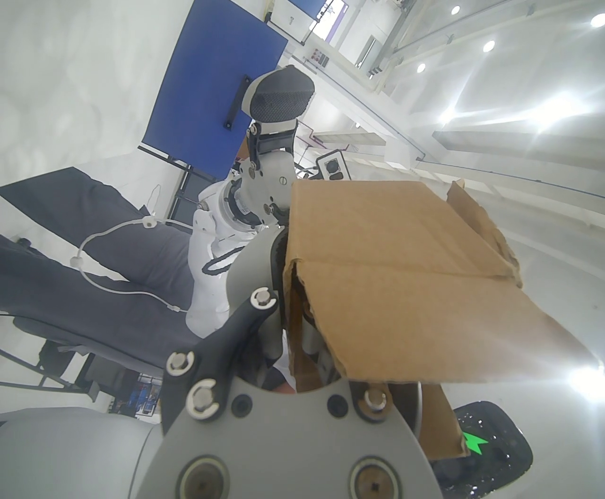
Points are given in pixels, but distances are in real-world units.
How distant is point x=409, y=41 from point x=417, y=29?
about 329 mm
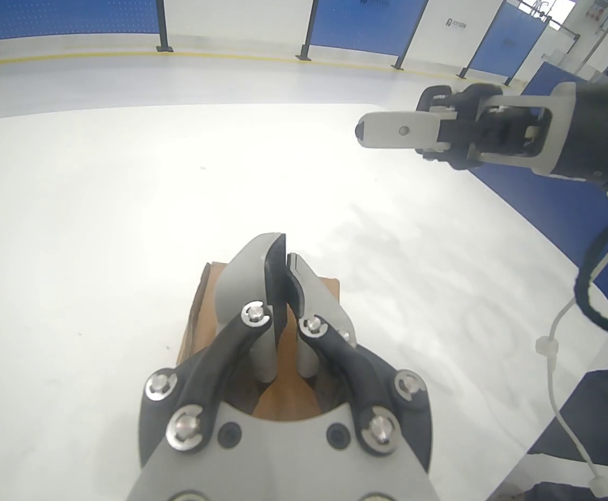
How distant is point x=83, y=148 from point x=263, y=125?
about 266 mm
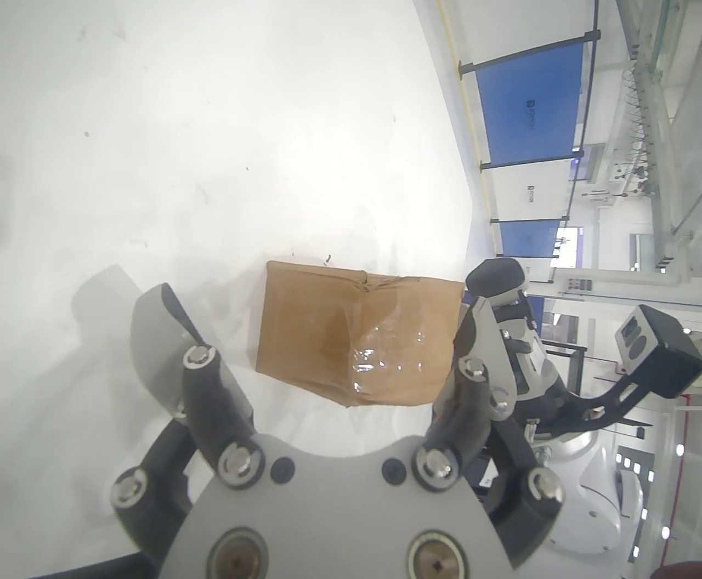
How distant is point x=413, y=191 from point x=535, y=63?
about 3271 mm
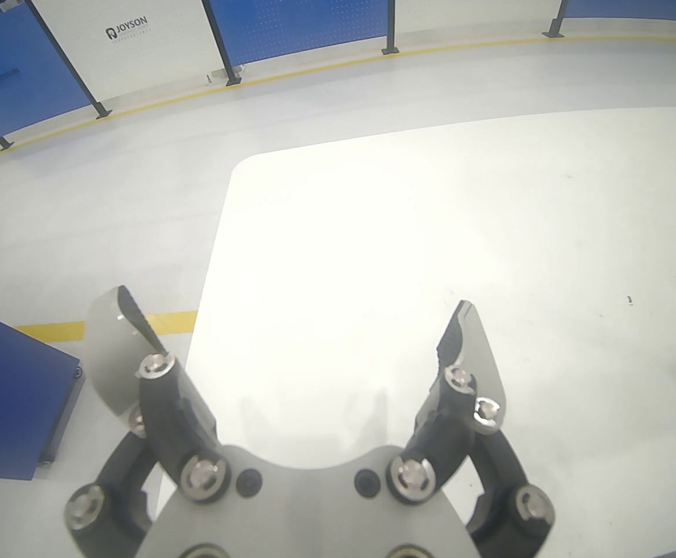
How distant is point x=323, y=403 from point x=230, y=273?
about 212 mm
